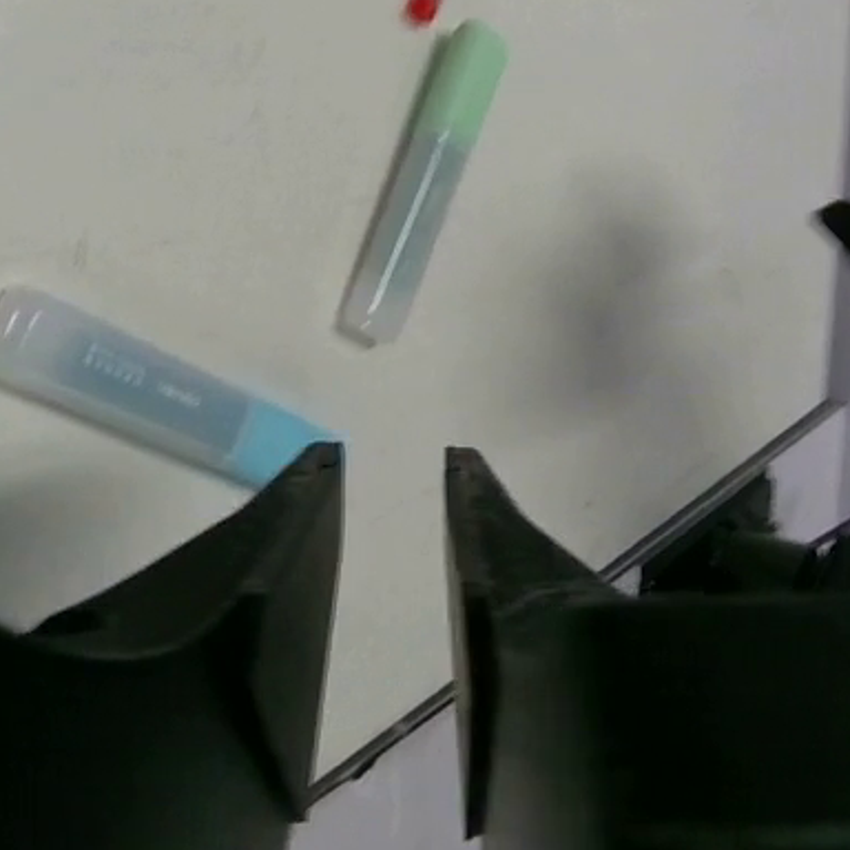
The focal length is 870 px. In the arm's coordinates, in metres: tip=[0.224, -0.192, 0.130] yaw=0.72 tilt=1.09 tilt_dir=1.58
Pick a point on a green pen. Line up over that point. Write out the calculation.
Green pen: pixel (470, 69)
Where the gripper would land: (60, 393)
Gap right in the picture ~ 0.145 m
Gap up in the picture ~ 0.097 m
Picture right, in the arm's axes = (cos(yaw), sin(yaw)) = (cos(0.72), sin(0.72)) = (0.752, 0.659)
Picture up, in the arm's axes = (-sin(yaw), cos(yaw)) = (-0.659, 0.752)
Move = gap right * picture right + gap up * picture up = 0.145 * (0.752, 0.659) + 0.097 * (-0.659, 0.752) = (0.045, 0.168) m
Goal = tip + move = (0.224, -0.192) + (0.045, 0.168) = (0.269, -0.024) m
Length of the move = sqrt(0.045**2 + 0.168**2) = 0.174 m
Lined up before the move (within 0.02 m)? 0.174 >= 0.02, so no
